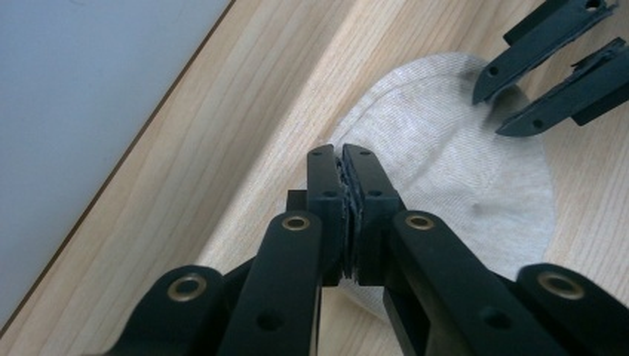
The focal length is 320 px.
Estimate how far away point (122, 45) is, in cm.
9.1
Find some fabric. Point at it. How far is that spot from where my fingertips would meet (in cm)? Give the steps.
Where the fingertips would meet: at (328, 164), depth ≈ 10.8 cm
Fabric: at (471, 175), depth ≈ 10.4 cm
Ahead = object depth − fingertip depth = 10.4 − 10.8 = -0.4 cm
Right of the fingertips ≈ 4.6 cm
Down from the fingertips ≈ 0.4 cm
Total distance = √(ahead² + right² + down²) = √((-0.4)² + 4.6² + 0.4²) = 4.6 cm
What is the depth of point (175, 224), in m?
0.120
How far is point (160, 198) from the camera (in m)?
0.121
